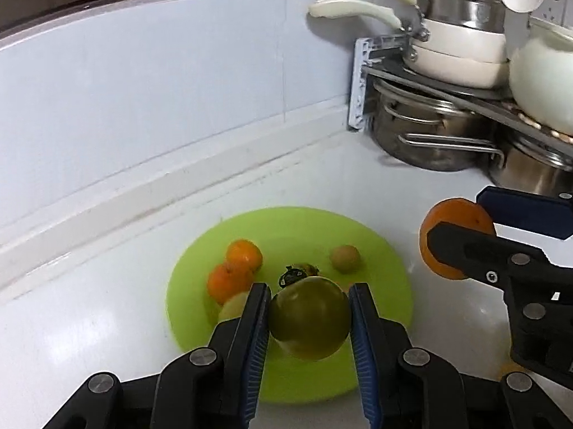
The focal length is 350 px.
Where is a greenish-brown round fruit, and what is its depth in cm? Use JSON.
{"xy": [311, 313], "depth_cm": 10.2}
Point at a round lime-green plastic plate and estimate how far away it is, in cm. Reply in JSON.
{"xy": [289, 235], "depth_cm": 36.6}
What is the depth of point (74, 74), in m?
0.271
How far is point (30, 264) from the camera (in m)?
0.300
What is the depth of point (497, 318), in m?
0.288
